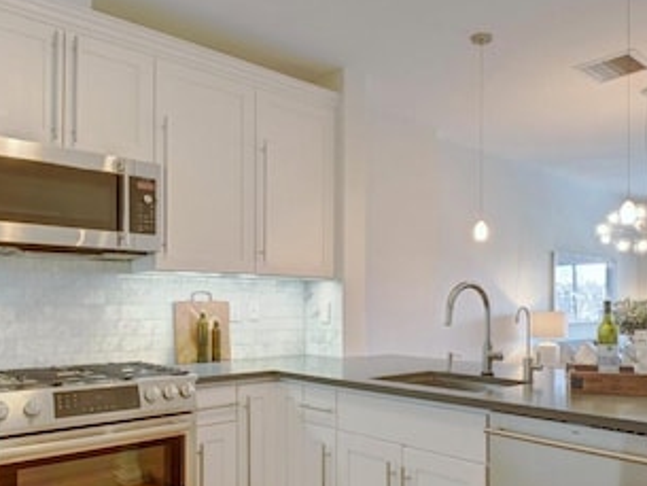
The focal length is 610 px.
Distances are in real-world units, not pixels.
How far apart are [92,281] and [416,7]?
2.06m

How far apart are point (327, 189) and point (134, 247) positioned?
128 centimetres

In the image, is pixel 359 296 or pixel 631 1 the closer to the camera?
pixel 631 1

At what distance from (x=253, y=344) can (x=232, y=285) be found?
14.7 inches

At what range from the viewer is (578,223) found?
676 cm

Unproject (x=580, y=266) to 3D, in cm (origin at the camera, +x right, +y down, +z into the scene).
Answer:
(294, 27, 668)

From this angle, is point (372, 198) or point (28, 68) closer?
point (28, 68)

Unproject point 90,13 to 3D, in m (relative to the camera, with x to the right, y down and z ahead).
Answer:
(-0.99, -0.98, 2.87)

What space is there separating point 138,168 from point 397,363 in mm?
1584

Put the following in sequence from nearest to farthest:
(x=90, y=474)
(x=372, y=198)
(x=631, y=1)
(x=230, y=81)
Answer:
(x=90, y=474) < (x=631, y=1) < (x=230, y=81) < (x=372, y=198)

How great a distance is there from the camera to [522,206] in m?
6.05

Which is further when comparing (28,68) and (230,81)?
(230,81)

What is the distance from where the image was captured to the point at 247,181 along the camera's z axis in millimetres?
3344

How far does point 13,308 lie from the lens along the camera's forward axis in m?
2.89

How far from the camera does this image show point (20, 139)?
2657 millimetres

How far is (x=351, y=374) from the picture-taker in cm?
275

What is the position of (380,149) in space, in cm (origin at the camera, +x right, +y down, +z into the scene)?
(43, -65, 441)

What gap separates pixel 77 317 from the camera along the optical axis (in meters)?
3.05

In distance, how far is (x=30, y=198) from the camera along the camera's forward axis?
2.60 m

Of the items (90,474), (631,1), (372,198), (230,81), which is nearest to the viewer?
(90,474)

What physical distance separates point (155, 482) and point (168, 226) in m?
1.19

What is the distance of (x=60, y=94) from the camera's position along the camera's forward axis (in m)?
2.78

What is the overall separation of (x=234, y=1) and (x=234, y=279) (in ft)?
4.76
